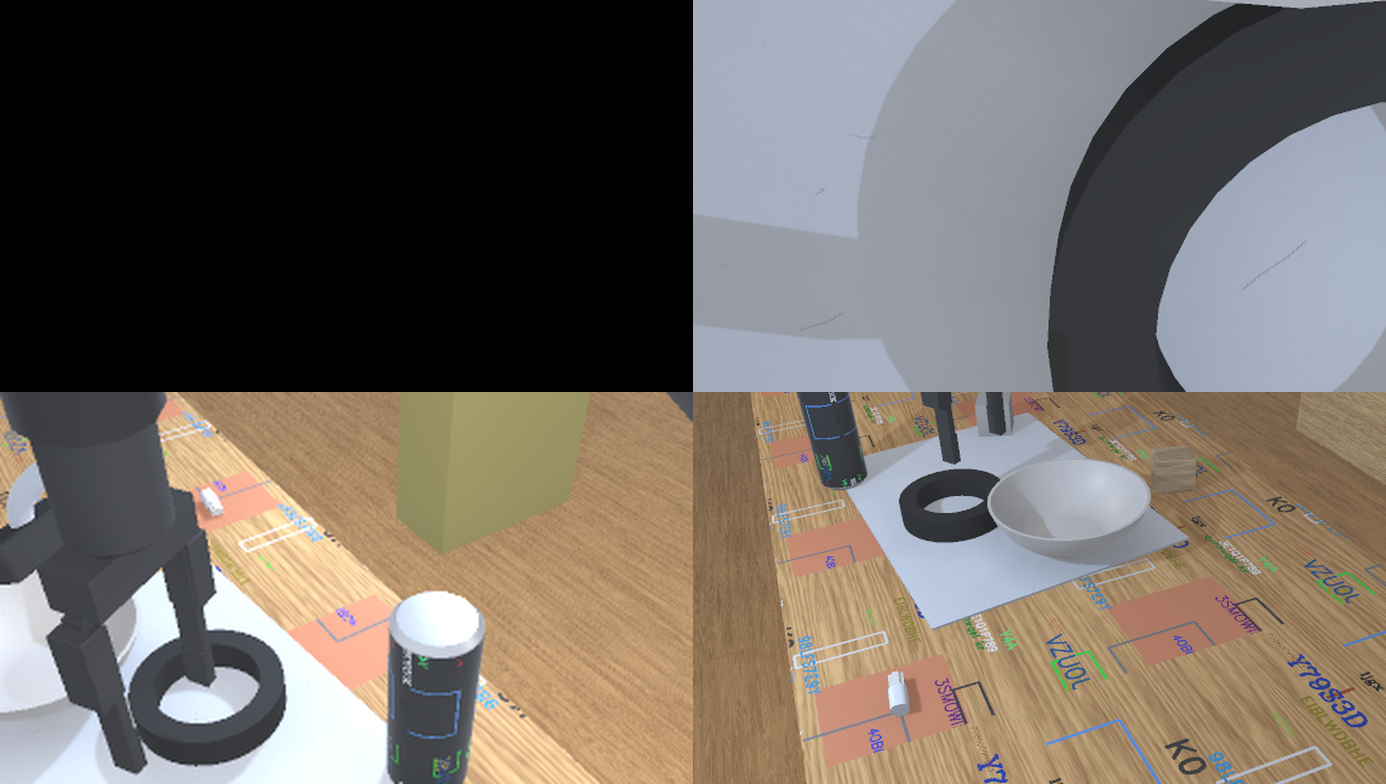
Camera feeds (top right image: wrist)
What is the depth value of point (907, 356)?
6.5 in
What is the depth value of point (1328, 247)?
6.0 in
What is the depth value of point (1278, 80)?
4.8 in
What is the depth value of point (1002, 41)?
5.8 in
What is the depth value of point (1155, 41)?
5.7 in
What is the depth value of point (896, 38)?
5.8 in
